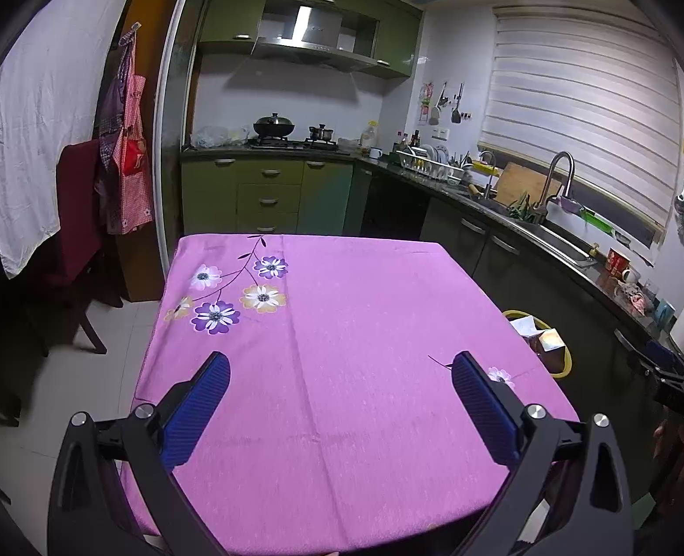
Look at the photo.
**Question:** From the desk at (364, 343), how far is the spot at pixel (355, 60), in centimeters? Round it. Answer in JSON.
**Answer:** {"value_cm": 211}

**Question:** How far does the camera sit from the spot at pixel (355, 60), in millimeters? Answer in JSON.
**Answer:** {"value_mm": 1555}

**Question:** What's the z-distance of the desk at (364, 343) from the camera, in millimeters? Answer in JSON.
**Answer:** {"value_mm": 367}

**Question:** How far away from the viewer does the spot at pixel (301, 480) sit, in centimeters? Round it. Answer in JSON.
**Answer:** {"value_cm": 19}

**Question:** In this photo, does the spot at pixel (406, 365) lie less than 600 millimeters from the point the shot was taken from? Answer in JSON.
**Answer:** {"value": true}

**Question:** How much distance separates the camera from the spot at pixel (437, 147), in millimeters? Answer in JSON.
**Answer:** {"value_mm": 1807}

